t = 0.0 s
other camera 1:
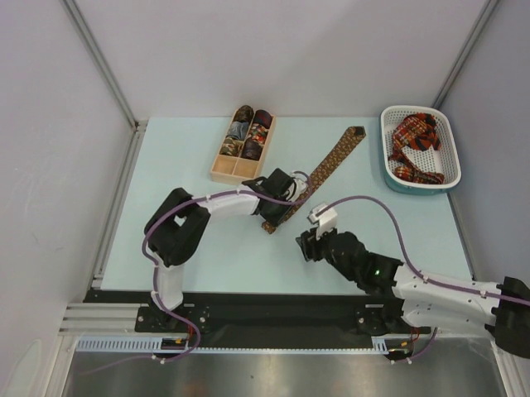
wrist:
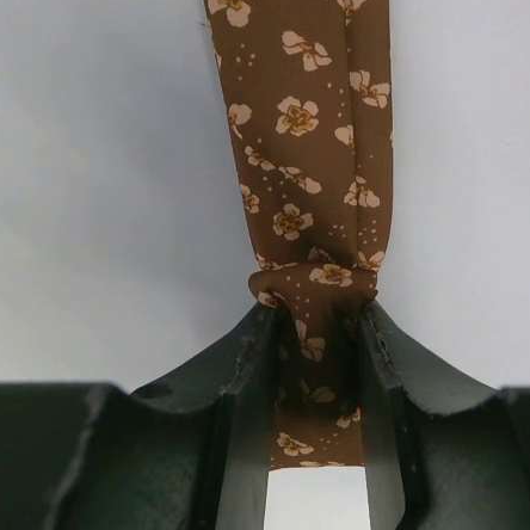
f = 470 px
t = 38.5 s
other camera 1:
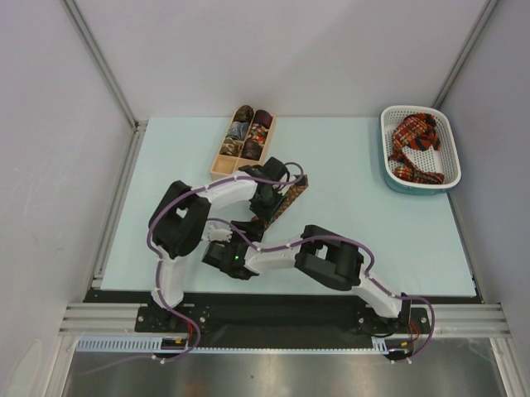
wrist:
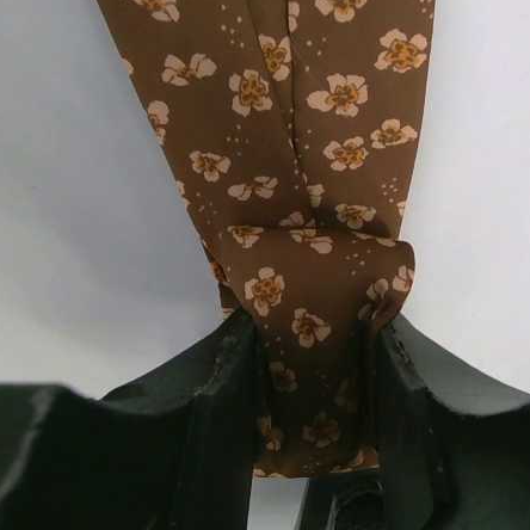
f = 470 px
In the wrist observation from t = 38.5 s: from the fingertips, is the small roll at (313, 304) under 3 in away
yes
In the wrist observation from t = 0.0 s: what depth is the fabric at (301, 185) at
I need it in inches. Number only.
4.7
